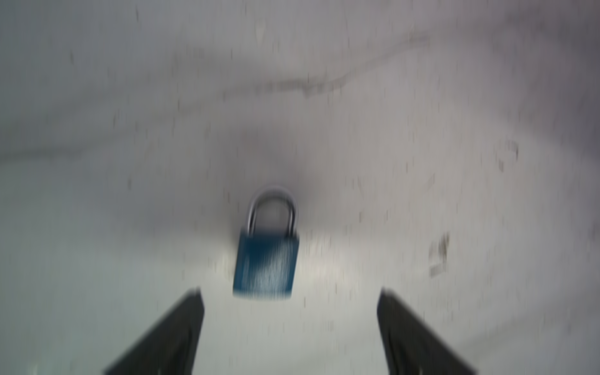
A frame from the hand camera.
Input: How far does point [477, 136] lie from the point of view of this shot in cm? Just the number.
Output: 16.9
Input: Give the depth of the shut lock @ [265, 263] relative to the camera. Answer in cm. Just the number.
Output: 13.2
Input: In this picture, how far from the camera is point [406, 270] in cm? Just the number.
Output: 17.2
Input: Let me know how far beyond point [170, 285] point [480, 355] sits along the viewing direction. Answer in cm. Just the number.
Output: 7.1
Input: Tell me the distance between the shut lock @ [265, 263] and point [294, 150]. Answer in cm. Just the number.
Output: 6.8
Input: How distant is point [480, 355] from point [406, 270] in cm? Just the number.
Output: 11.9
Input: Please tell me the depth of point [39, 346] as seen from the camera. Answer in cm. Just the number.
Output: 12.2
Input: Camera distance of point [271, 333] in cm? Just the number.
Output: 15.4
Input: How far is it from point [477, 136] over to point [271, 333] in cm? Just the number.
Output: 20.4
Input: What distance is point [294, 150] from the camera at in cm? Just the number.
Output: 13.9
